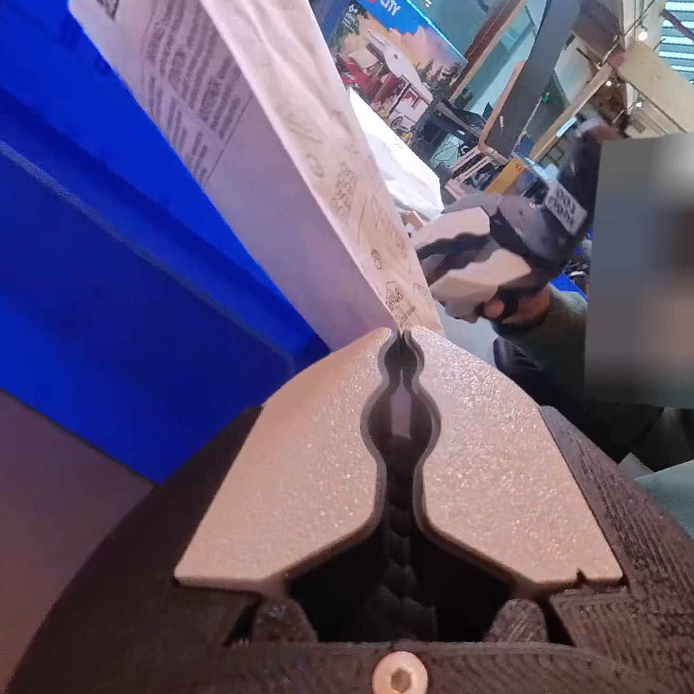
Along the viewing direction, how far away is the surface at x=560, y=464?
About 7.7 cm.
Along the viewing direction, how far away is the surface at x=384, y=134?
About 79.5 cm.
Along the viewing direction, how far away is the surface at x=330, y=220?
About 11.8 cm.
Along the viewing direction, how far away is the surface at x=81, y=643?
About 6.0 cm.
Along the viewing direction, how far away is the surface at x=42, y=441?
About 19.5 cm.
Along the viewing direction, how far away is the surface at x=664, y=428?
About 47.2 cm.
